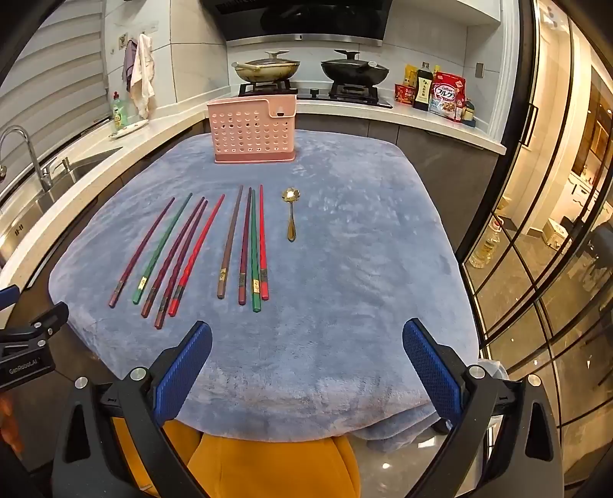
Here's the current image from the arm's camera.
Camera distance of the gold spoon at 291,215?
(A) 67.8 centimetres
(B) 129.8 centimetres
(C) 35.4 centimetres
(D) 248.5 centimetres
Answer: C
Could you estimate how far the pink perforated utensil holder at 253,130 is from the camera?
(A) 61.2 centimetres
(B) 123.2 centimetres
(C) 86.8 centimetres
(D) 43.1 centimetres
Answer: D
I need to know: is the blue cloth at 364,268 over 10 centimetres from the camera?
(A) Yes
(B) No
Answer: A
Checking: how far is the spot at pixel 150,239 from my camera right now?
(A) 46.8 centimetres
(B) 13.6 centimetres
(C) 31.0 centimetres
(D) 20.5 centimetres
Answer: C
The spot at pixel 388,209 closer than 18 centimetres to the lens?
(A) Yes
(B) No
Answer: B
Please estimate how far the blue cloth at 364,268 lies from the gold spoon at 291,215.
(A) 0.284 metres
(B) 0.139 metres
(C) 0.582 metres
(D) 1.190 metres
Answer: B
